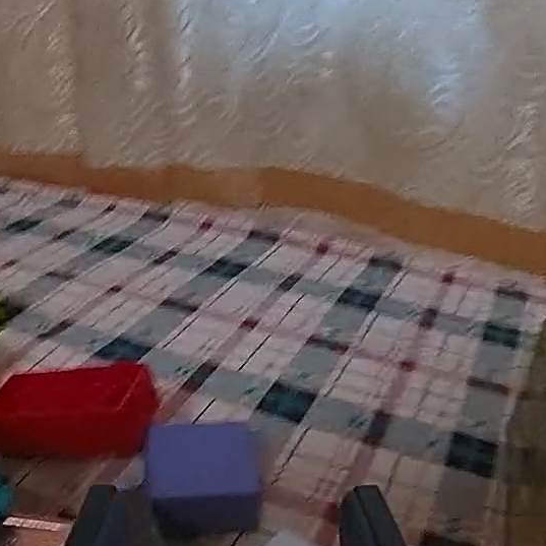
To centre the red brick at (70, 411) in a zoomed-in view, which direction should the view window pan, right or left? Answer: Left.
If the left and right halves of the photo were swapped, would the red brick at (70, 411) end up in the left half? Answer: No.
